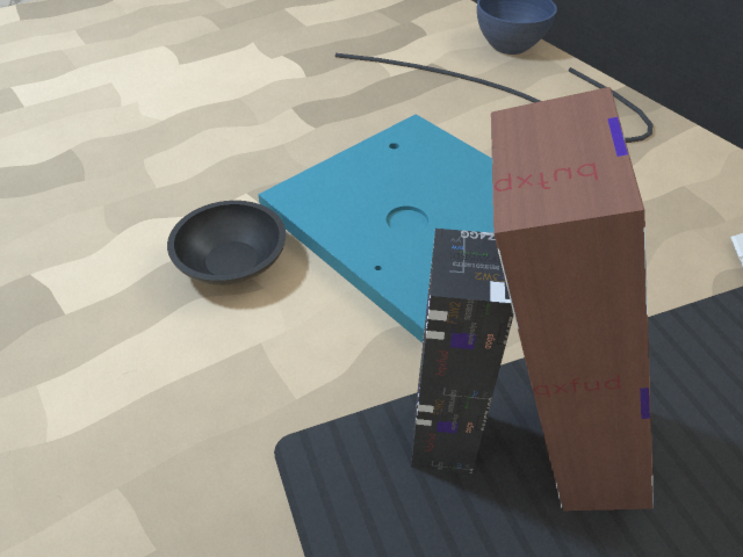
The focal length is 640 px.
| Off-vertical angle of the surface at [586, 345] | 0° |
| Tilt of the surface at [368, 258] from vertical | 90° |
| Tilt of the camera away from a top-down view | 44° |
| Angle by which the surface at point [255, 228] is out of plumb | 45° |
